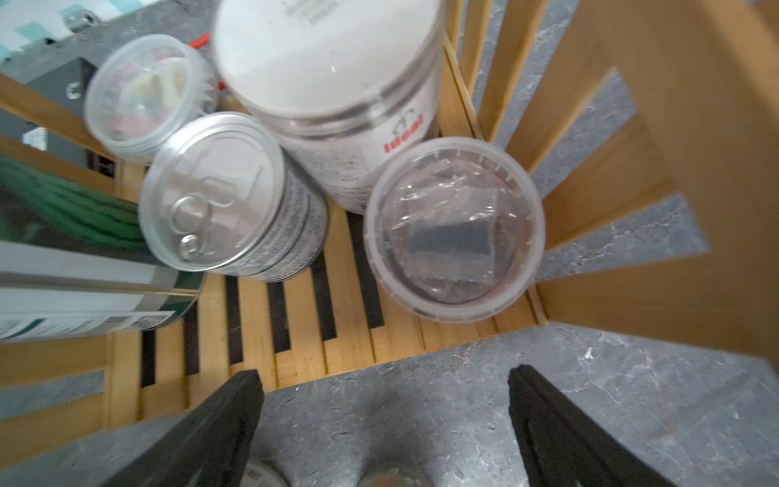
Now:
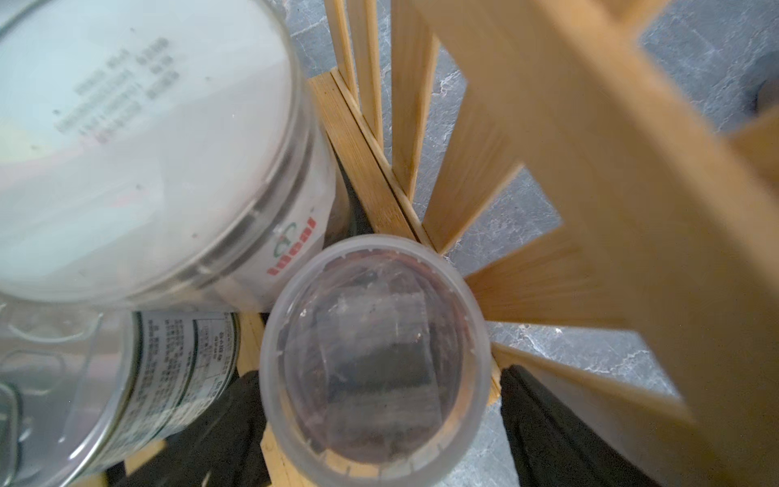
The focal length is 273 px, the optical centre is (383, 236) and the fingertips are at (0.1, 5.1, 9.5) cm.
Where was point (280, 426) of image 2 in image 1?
[373, 259]
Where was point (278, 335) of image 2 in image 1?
[379, 201]
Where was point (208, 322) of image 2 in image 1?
[315, 203]
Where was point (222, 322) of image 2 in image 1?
[321, 208]
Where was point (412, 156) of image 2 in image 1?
[503, 95]
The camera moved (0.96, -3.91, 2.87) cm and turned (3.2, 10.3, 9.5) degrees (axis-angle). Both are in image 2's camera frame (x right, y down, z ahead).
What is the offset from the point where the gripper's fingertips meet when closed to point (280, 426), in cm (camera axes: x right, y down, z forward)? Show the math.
Match in image 1: (373, 259)
Lens distortion: small
Corrected for the turn = (373, 259) rotated by (-3.2, -10.3, -9.5) degrees = (328, 281)
Parallax in y = 281 − 426 = -145 px
Pixels from centre = 281 − 236 = 45 px
Depth = (focal length × move down − pixels from centre × move ahead) ÷ parallax = (273 × (-3.91) − 45 × 2.87) ÷ (-145) = (-1067.43 − 129.15) ÷ (-145) = -1196.58 ÷ (-145) = 8.3 cm
Right of the camera ≈ -3.1 cm
Down from the camera ≈ 5.4 cm
Offset = (right, down, depth) − fingertips = (-3.1, 5.4, 8.3) − (0.1, 5.1, 9.5) = (-3.2, 0.3, -1.2) cm
Between the fingers? maybe
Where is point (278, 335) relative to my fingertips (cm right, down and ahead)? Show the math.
Match in image 1: (379, 201)
Lens distortion: small, but non-square pixels can throw off triangulation
Depth by eye ≈ 8.3 cm
Right of the camera ≈ -3.2 cm
Down from the camera ≈ 2.8 cm
Offset = (right, down, depth) − fingertips = (-3.2, 2.8, 8.3) − (0.1, 5.1, 9.5) = (-3.3, -2.3, -1.2) cm
Between the fingers? no
